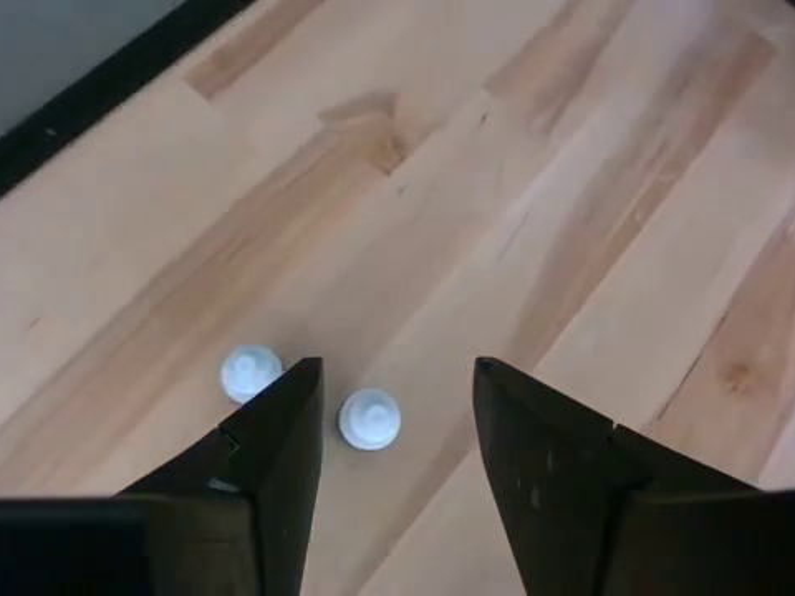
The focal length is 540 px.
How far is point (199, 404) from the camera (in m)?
0.184
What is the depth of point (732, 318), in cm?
21.2
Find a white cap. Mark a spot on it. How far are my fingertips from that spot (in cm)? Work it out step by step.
Where the fingertips would meet: at (409, 388), depth ≈ 10.9 cm
White cap: at (370, 414), depth ≈ 14.4 cm
Ahead = object depth - fingertip depth = 14.4 - 10.9 = 3.5 cm
Right of the fingertips ≈ -0.7 cm
Down from the fingertips ≈ 1.3 cm
Total distance = √(ahead² + right² + down²) = √(3.5² + (-0.7)² + 1.3²) = 3.8 cm
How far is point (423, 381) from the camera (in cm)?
19.3
